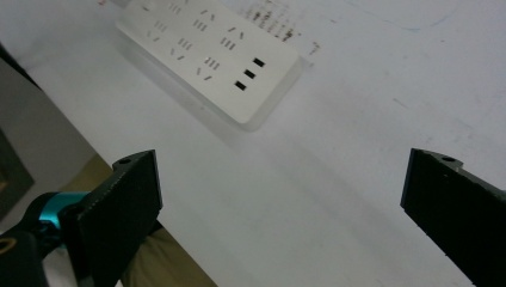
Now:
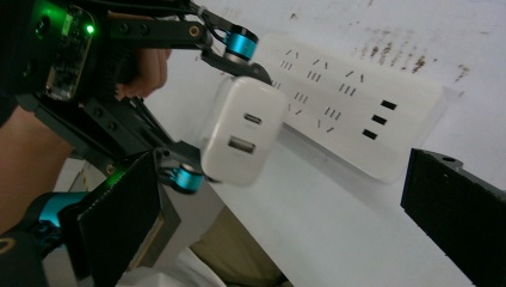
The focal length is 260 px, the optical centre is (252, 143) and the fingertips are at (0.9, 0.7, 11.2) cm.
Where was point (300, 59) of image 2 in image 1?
[189, 5]
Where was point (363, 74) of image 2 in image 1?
[243, 32]
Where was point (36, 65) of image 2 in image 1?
out of view
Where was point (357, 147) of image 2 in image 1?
[229, 96]
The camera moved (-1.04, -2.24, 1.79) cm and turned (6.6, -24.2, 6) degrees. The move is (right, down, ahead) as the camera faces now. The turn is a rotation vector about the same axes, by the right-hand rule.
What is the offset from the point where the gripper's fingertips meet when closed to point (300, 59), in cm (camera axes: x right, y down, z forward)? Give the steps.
Same point in image 1: (189, 5)
Lens distortion: small
Without the rotation = (189, 5) rotated by (-6.6, 24.2, -6) degrees = (289, 45)
Shift in y = 45 - 59 = -14 px
Pixels from centre = 45 - 143 = -98 px
Depth = (focal length * move down - pixels from centre * move ahead) / shift = (260 * (-2.24) - (-98) * 1.79) / (-14) = (-582.4 - (-175.42)) / (-14) = -406.98 / (-14) = 29.1 cm
Right of the camera = (x - centre x) * depth / focal length = (300 - 252) * 29.1 / 260 = 5.4 cm
Down from the camera = (y - centre y) * depth / focal length = (59 - 143) * 29.1 / 260 = -9.4 cm
Offset = (right, down, depth) - fingertips = (5.4, -9.4, 29.1) - (0.9, 0.7, 11.2) = (4.5, -10.1, 17.9) cm
Would the fingertips close on that exact spot? no
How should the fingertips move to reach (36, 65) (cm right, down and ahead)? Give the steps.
Same point in image 1: out of view, so can't triangulate
Estimated depth ≈ 12.4 cm
Right of the camera = (x - centre x) * depth / focal length = (36 - 252) * 12.4 / 260 = -10.3 cm
Down from the camera = (y - centre y) * depth / focal length = (65 - 143) * 12.4 / 260 = -3.7 cm
Offset = (right, down, depth) - fingertips = (-10.3, -3.7, 12.4) - (0.9, 0.7, 11.2) = (-11.2, -4.4, 1.2) cm
Would the fingertips close on that exact spot? no
